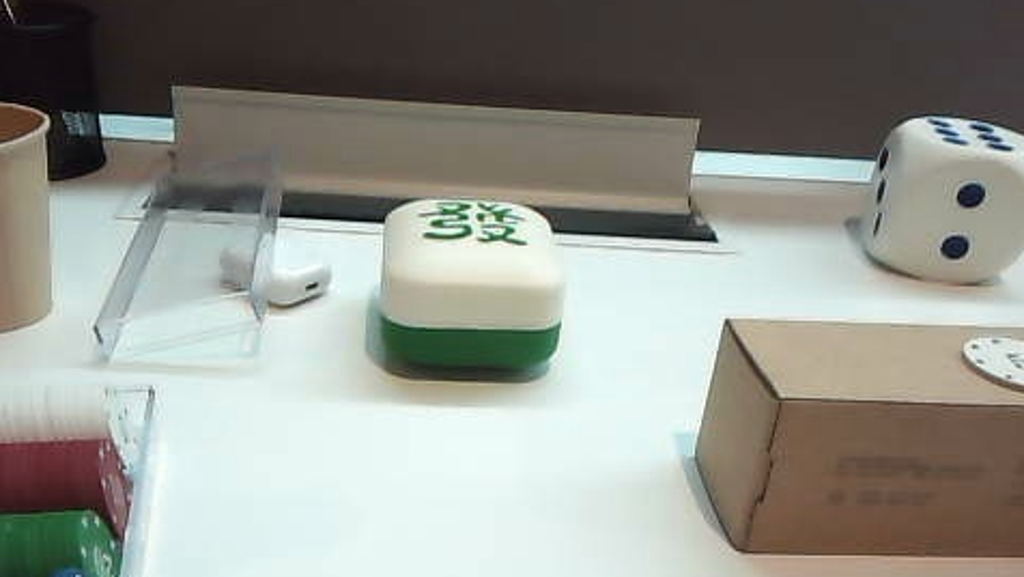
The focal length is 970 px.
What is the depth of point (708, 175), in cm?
76.0
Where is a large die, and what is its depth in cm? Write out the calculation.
Position in the image: (956, 181)
Opposite edges: (938, 278), (971, 120)
Span in pixels = sqrt((971 - 938)^2 + (278 - 120)^2) = 161 px
True span ≈ 10.3 cm
Distance = focal length * true span / span in pixels = 970 * 10.3 / 161 = 62.1 cm
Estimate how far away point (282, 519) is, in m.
0.367
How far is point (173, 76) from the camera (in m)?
0.711
